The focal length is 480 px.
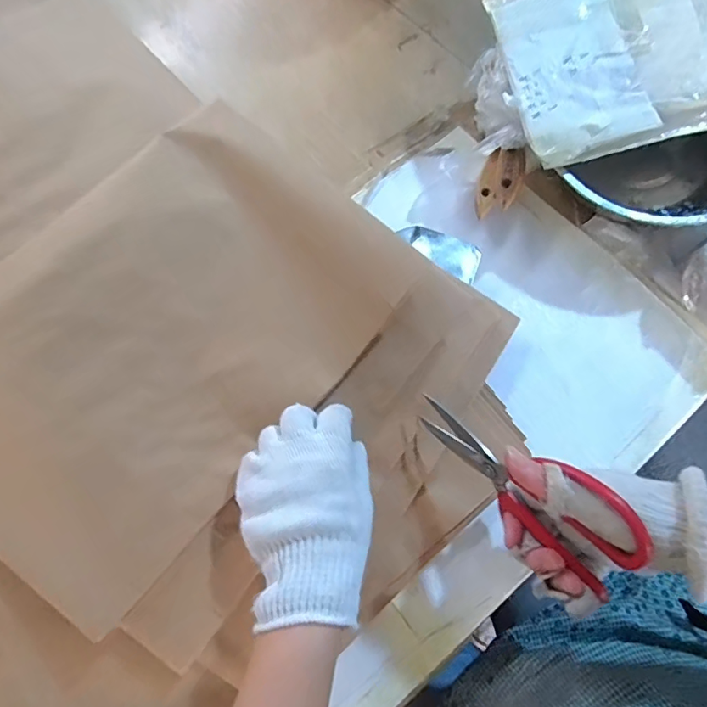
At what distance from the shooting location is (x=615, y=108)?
1.308ft

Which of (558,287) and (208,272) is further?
(558,287)

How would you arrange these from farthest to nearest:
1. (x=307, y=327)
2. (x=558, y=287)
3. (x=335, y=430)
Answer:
(x=558, y=287), (x=307, y=327), (x=335, y=430)

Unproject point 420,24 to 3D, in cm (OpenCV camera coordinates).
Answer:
(8.1, -38.5, 57.5)

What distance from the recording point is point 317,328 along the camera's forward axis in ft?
1.273

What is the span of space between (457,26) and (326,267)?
38.3cm

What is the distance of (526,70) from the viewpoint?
16.69 inches

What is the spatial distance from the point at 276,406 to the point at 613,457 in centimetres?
28.5

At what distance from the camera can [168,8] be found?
24.01 inches

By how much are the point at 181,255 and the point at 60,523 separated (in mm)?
210

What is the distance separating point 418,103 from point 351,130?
82 mm

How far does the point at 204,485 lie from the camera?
0.365 meters

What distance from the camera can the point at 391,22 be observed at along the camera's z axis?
0.578 m

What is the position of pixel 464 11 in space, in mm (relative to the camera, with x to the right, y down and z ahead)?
(132, -398, 569)

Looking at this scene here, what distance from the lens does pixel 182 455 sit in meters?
0.368

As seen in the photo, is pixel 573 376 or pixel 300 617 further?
pixel 573 376

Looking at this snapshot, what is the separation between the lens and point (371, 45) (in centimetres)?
57.0

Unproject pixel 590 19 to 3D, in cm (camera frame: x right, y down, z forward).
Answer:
(21.0, -29.4, 42.1)

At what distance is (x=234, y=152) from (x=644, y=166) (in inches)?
15.59

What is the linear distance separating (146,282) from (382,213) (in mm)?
238

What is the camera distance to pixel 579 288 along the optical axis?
445mm

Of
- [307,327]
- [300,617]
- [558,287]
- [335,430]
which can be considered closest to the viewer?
[300,617]

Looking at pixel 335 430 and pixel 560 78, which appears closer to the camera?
pixel 335 430
